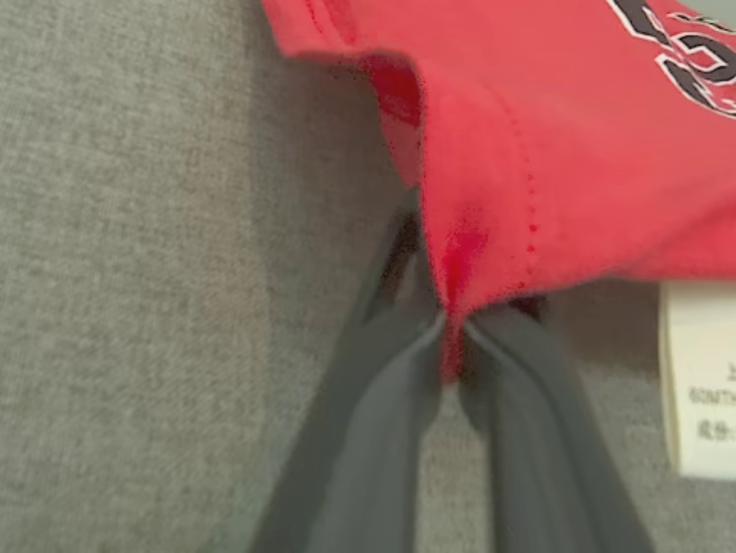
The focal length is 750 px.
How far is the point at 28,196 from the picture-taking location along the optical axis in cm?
12.4

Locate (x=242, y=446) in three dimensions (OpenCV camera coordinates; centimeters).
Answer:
(-1.9, 2.5, 12.1)

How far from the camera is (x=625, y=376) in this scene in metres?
0.167

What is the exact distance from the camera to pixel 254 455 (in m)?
0.121

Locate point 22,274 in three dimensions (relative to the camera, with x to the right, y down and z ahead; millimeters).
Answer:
(-52, -1, 118)

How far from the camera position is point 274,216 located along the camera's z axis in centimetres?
14.5

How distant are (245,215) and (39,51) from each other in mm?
49

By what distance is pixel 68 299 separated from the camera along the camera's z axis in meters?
0.119

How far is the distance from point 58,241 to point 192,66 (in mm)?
51

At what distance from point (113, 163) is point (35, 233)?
0.065 feet

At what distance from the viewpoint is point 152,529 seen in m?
0.109

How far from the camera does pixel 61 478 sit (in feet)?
0.352

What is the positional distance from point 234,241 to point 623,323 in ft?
0.307

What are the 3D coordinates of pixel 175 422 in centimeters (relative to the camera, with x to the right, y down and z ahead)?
(-2.8, 2.1, 11.8)

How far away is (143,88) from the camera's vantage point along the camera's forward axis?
5.74 inches

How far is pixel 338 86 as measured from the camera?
17.2 cm
